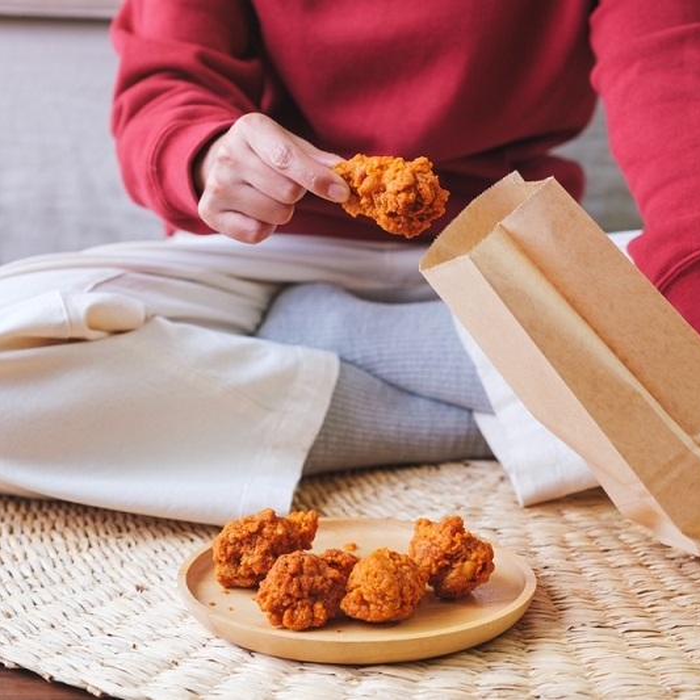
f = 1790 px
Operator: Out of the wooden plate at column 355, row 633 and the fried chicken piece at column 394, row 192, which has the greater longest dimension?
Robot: The wooden plate
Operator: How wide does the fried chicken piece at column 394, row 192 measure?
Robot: 4.3 cm
